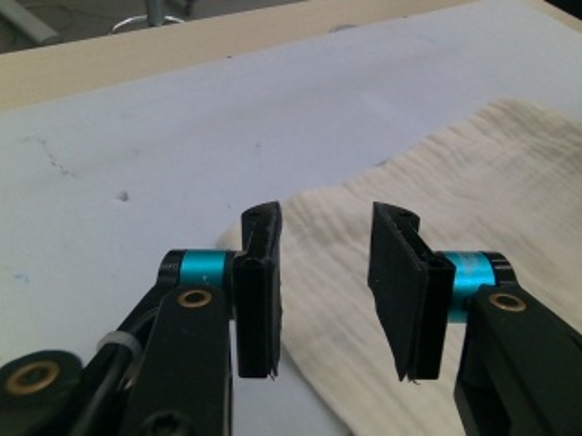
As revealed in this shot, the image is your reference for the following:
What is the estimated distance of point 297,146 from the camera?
9.85 inches

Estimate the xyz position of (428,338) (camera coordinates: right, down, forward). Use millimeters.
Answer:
(25, 22, 73)

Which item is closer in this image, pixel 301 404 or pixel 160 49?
pixel 301 404

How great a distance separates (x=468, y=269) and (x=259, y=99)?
0.736ft

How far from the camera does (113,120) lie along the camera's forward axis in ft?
0.778

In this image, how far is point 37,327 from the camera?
0.158 metres

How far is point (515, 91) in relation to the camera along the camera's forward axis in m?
0.342

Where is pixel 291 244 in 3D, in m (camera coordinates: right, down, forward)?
(0.000, 0.014, 0.204)

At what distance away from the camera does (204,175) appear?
0.729 feet

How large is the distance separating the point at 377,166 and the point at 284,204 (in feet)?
0.235

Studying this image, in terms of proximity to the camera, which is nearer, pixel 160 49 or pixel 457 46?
pixel 160 49

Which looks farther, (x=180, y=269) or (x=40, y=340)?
(x=40, y=340)

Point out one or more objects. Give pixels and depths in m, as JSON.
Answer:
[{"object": "cloth", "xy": [522, 208], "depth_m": 0.251}]

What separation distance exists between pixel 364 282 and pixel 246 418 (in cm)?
8.4

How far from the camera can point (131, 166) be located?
0.218 m

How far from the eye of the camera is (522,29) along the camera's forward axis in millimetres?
429

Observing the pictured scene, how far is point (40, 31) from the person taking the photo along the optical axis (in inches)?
48.13

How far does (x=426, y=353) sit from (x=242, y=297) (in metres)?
0.036
